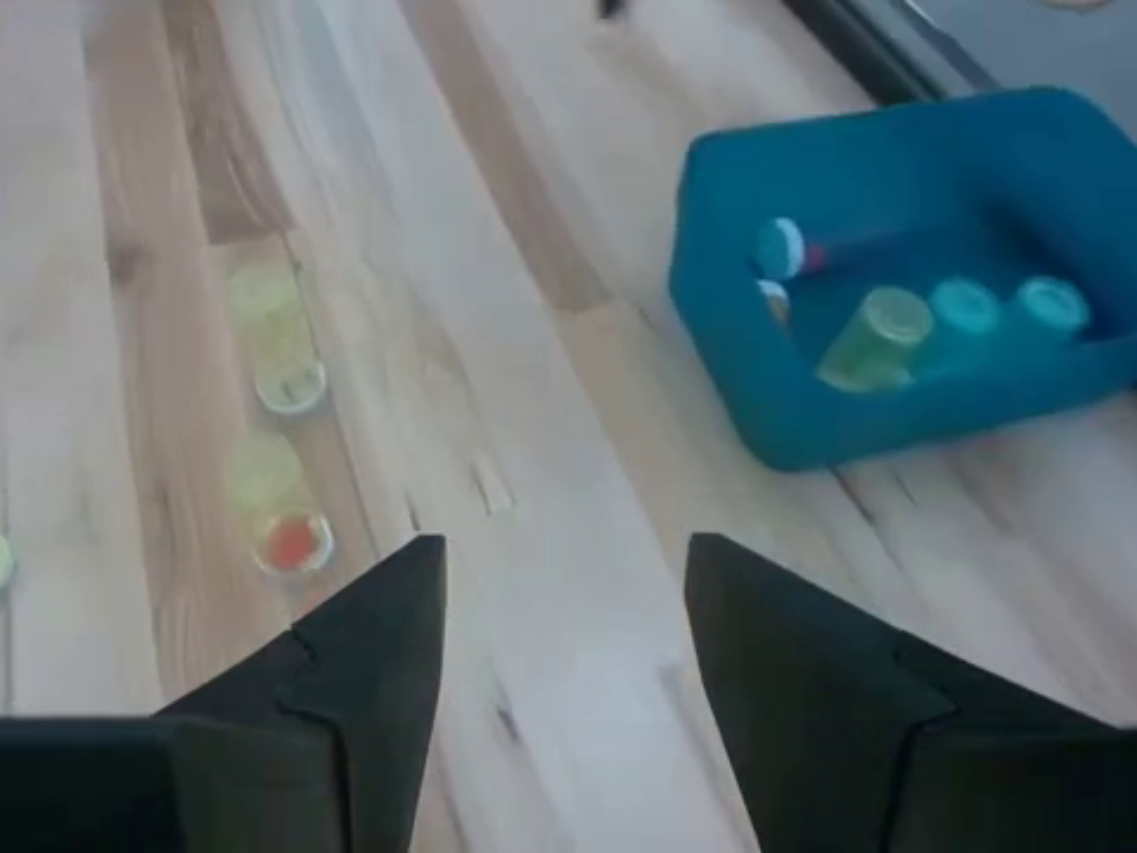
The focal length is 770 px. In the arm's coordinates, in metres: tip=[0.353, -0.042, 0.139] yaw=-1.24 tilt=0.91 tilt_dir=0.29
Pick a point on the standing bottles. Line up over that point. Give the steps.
Standing bottles: pixel (285, 522)
Going straight down, the gripper lands at: (500, 748)
Offset right in the picture ≈ -0.076 m
Offset up in the picture ≈ 0.072 m
Picture right, in the arm's axes = (cos(yaw), sin(yaw)) = (cos(-1.24), sin(-1.24)) = (0.325, -0.946)
Picture up, in the arm's axes = (-sin(yaw), cos(yaw)) = (0.946, 0.325)
Move = offset right * picture right + offset up * picture up = -0.076 * (0.325, -0.946) + 0.072 * (0.946, 0.325) = (0.043, 0.095) m
Target = tip + move = (0.353, -0.042) + (0.043, 0.095) = (0.396, 0.053) m
Distance to move = sqrt(0.043^2 + 0.095^2) = 0.104 m
Lined up to begin with (within 0.02 m)? 0.104 >= 0.02, so no
